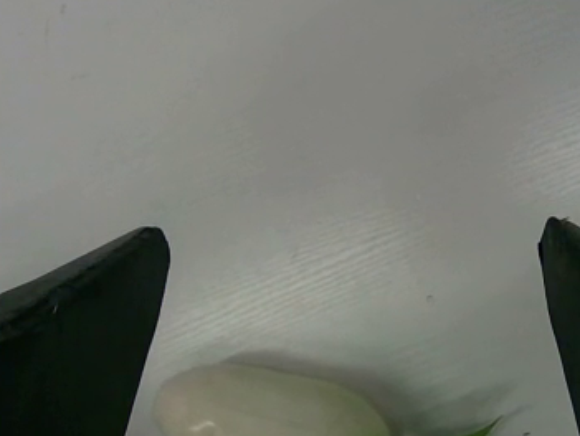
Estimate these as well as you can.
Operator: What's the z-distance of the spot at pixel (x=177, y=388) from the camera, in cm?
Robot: 36.1
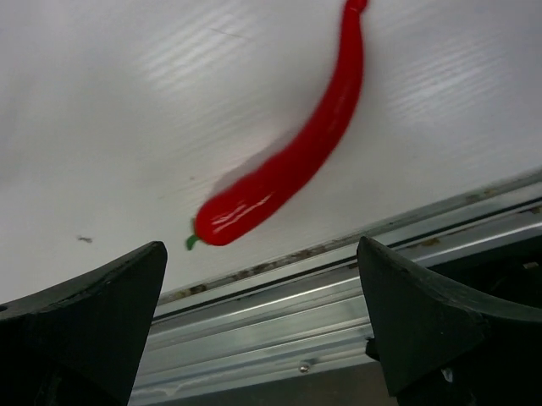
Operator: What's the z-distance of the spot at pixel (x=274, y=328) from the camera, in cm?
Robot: 28.4
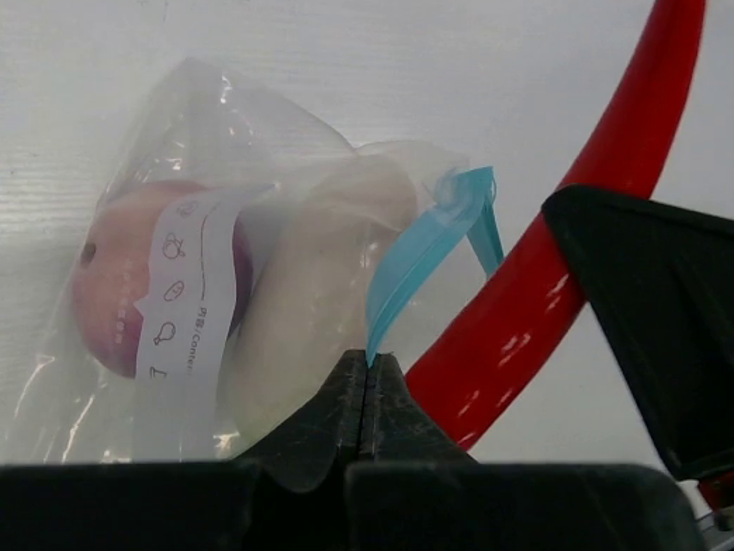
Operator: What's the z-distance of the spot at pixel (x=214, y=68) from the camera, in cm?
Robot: 26.3
